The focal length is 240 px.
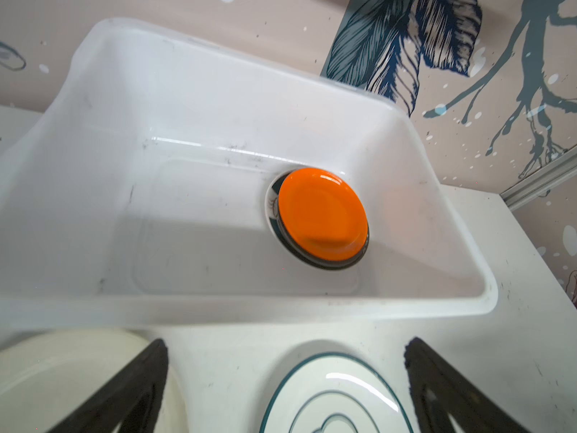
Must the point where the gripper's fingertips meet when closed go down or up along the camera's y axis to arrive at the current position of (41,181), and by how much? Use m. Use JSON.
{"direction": "up", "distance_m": 0.072}

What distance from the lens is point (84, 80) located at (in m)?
0.215

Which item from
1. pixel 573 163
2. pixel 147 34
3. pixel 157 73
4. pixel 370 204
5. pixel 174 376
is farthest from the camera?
pixel 573 163

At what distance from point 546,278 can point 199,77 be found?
2.562 feet

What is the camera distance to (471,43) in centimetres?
36.9

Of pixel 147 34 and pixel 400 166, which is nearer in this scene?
pixel 147 34

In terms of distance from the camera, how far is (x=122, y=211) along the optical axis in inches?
12.01

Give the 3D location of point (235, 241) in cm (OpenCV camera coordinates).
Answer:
(-7.4, 3.2, 33.8)

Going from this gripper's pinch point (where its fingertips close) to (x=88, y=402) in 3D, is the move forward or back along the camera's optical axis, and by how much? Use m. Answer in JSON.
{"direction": "back", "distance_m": 0.030}

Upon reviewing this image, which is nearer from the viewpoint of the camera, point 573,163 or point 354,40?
point 354,40

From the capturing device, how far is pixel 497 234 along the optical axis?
567mm

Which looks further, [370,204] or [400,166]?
[370,204]

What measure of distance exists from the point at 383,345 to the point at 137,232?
35.1cm

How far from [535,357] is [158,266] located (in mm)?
604

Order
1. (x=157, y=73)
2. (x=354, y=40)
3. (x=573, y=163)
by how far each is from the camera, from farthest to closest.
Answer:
(x=573, y=163) > (x=354, y=40) > (x=157, y=73)

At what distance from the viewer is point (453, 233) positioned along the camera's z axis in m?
0.284

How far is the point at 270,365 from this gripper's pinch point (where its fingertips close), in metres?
0.216

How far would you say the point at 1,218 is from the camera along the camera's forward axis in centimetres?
14.2

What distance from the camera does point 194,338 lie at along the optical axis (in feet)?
0.877

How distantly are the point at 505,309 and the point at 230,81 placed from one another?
0.592 meters

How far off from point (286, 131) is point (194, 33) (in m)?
0.177

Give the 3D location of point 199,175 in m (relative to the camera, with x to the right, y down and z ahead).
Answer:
(-0.138, -0.060, 0.374)

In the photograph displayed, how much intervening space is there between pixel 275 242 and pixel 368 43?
30.3 centimetres

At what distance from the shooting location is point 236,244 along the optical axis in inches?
13.21

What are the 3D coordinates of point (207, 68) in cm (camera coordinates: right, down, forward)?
(-10.7, -18.2, 31.4)

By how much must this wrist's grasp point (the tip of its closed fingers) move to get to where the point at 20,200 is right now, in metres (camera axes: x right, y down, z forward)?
(-0.172, -0.058, 0.060)

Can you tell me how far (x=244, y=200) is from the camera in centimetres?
37.8
